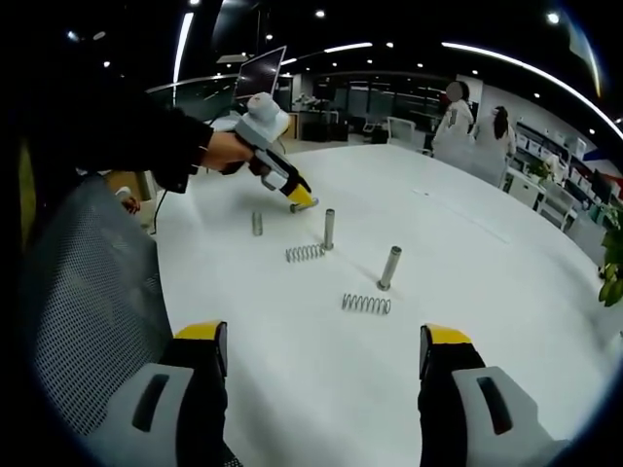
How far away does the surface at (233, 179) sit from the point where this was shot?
507 mm
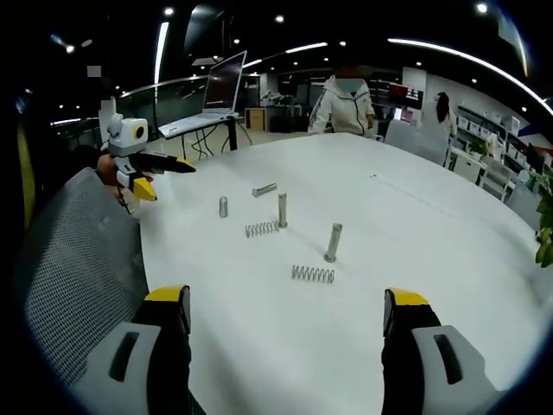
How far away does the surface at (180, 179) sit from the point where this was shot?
474 mm
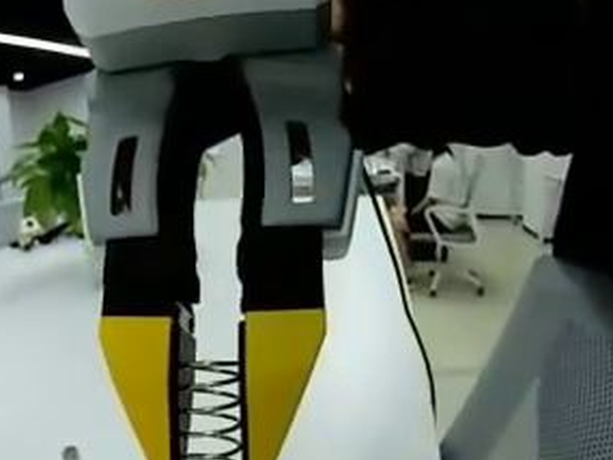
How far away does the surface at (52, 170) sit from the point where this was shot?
711 mm
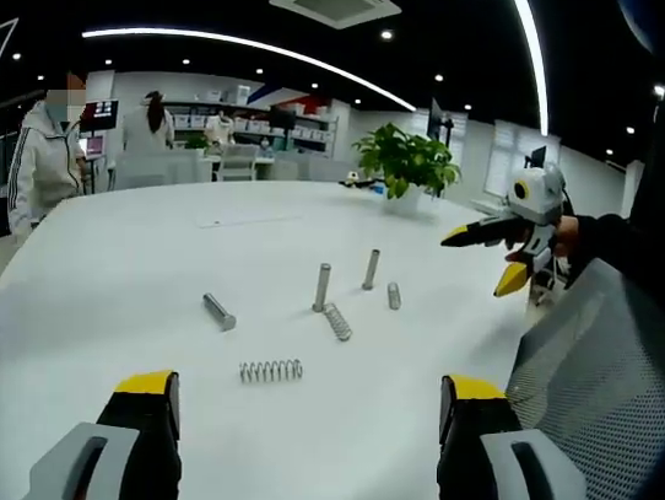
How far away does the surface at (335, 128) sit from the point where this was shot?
6428 mm
